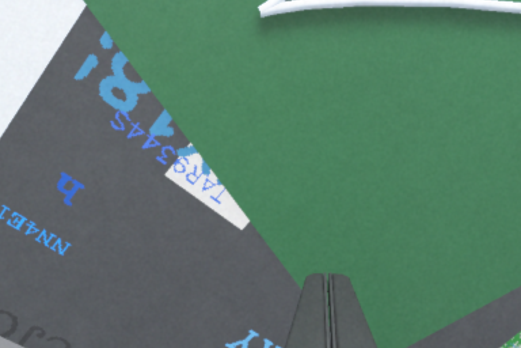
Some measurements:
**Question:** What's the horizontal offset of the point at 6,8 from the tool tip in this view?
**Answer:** Left: 4.2 inches.

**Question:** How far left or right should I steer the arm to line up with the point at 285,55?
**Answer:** Left: 0.6 inches.

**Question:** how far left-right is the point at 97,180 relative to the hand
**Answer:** Left: 3.6 inches.

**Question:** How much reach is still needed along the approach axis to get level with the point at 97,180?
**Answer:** 1.9 inches.

